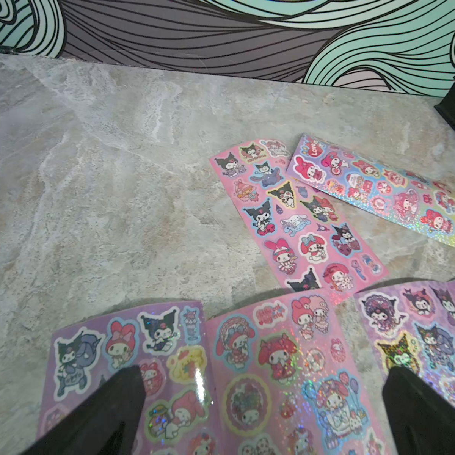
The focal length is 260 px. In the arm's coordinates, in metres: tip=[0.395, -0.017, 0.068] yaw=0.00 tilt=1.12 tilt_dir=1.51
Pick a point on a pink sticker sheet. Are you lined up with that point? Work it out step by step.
Pink sticker sheet: pixel (292, 399)
Going straight down, the gripper lands at: (250, 397)
Error right in the image ≈ 0.025 m
Error up in the image ≈ 0.000 m
Image right, in the arm's axes = (cos(yaw), sin(yaw)) = (cos(0.00), sin(0.00)) = (1.000, 0.000)
Image up, in the arm's axes = (-sin(yaw), cos(yaw)) = (0.000, 1.000)
Move = error right × image right + error up × image up = 0.025 × (1.000, 0.000) + 0.000 × (0.000, 1.000) = (0.025, 0.000) m
Target = tip + move = (0.395, -0.017) + (0.025, 0.000) = (0.420, -0.017) m
Distance to move = √(0.025² + 0.000²) = 0.025 m
Lined up (within 0.02 m)? 0.025 ≥ 0.02, so no
